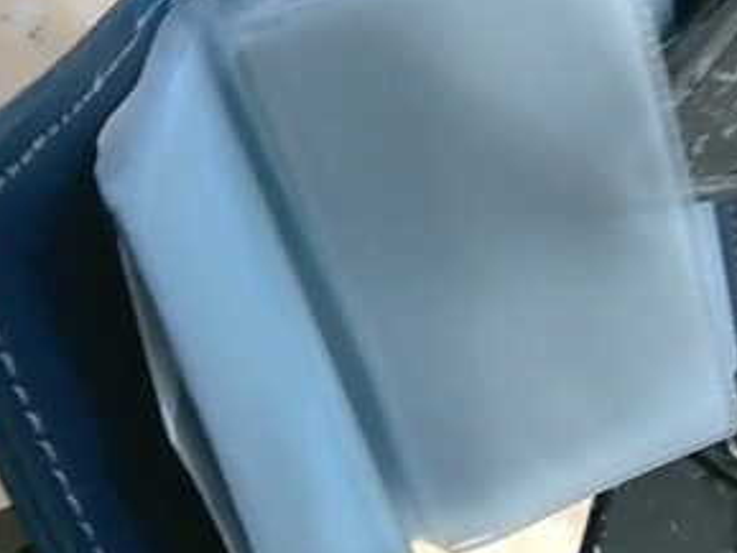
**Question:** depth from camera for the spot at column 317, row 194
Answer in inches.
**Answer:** 5.8 inches

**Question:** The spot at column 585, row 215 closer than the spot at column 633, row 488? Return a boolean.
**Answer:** True

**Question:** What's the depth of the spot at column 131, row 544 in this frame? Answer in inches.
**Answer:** 3.6 inches

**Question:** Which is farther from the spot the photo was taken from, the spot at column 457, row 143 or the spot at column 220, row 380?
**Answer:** The spot at column 457, row 143

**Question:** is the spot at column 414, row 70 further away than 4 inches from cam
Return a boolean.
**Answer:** True

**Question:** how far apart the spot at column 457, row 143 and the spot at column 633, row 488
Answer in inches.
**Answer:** 10.2 inches

